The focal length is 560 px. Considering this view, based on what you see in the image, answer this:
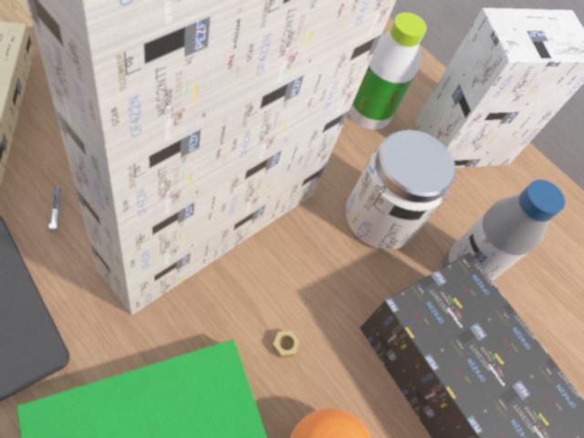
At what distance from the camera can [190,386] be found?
0.407 meters

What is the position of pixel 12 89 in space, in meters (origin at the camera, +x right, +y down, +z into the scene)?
(-0.250, -0.115, 0.501)

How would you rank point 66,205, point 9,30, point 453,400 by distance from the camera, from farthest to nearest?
point 9,30 → point 66,205 → point 453,400

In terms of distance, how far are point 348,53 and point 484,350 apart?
241mm

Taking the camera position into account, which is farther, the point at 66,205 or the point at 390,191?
the point at 66,205

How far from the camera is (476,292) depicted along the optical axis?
447 millimetres

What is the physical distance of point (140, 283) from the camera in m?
0.413

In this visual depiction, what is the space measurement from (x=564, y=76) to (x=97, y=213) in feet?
1.321

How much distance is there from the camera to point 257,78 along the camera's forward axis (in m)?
0.304

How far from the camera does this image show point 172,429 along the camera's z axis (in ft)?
1.282

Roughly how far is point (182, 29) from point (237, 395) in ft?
0.898

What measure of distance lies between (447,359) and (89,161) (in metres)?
0.285

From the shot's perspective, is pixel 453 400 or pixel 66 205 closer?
pixel 453 400

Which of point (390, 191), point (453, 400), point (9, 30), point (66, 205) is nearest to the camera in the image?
point (453, 400)

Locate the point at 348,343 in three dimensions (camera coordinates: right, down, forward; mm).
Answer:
(48, 106, 475)

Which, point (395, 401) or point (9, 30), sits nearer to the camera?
point (395, 401)

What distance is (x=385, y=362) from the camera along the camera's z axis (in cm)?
46.7

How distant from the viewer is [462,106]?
525mm

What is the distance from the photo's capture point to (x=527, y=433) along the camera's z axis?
1.304 ft

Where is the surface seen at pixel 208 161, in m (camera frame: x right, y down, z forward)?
(-0.051, -0.035, 0.339)

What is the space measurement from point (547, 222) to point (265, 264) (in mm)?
232

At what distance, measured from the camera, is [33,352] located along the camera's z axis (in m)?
0.416

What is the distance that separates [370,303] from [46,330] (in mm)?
267
